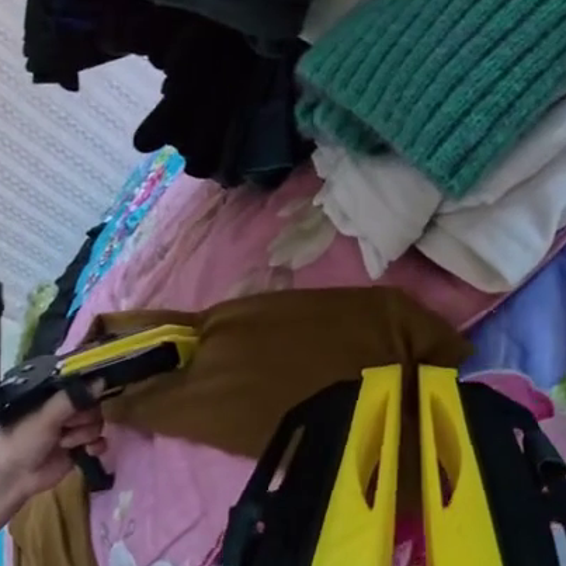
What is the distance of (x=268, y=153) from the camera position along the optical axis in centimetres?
36.0

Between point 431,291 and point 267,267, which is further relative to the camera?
point 267,267

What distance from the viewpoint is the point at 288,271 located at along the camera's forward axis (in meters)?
0.276

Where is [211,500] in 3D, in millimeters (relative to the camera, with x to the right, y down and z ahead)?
(-50, 127, 218)

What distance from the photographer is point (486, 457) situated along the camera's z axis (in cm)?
7.0

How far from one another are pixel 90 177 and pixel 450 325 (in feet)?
6.706

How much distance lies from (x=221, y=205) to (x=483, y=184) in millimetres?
407

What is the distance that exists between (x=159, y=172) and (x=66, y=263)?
3.675 feet

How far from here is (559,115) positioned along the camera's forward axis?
0.381 feet

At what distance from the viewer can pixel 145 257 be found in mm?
626

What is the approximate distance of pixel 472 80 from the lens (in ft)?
0.357

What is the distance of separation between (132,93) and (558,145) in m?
1.985

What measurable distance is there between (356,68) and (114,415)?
0.359m

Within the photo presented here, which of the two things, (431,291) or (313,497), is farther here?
(431,291)

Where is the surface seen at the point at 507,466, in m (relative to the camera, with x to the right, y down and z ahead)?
(0.046, 0.038, 0.066)

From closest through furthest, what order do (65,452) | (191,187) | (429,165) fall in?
(429,165) < (65,452) < (191,187)

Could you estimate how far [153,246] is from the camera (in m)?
0.619

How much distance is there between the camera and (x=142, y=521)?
262mm

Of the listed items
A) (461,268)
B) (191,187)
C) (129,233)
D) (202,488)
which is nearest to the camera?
(461,268)

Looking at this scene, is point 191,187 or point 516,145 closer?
point 516,145

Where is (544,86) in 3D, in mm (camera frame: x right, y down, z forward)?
(78, -70, 104)

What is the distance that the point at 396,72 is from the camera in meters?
0.124

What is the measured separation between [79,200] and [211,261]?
180.0cm
